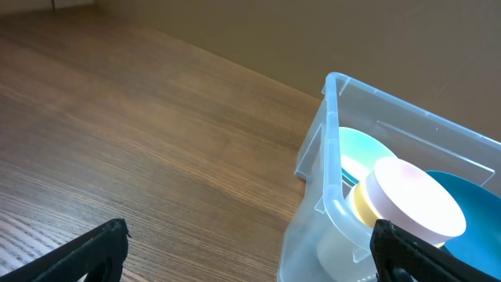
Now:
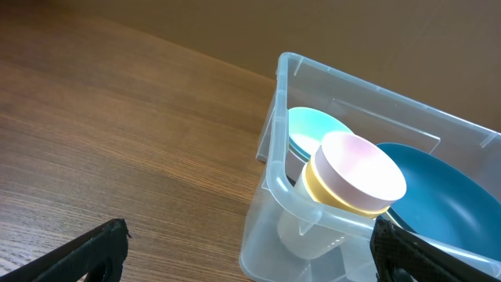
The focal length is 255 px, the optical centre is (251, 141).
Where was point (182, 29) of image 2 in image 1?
[227, 43]
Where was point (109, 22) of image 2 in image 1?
[161, 33]
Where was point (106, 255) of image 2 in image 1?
on the gripper
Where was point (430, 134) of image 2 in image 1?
[483, 165]
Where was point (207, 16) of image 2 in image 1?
[252, 32]
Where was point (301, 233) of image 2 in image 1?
[356, 261]
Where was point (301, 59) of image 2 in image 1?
[348, 79]
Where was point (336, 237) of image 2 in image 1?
hidden
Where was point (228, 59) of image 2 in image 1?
[269, 73]
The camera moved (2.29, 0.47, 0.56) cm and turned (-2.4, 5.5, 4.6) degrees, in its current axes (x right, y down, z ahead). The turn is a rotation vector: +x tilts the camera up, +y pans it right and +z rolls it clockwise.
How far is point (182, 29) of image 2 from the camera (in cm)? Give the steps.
Same point in image 1: (227, 43)
Lens distortion: small
With the camera's turn undone = (227, 43) rotated by (2.4, -5.5, -4.6) degrees = (193, 32)
Disparity in x = 193 - 182 = 11 px
Pixels from centre = 193 - 251 = -58 px
Depth = (focal length * move right - pixels from centre * move ahead) / disparity = (255 * 2.29 - (-58) * 0.56) / 11 = (583.95 - (-32.48)) / 11 = 616.43 / 11 = 56.0 cm
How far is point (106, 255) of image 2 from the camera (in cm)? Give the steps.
Same point in image 1: it moves with the camera, so can't triangulate
Depth ≈ 8.2 cm
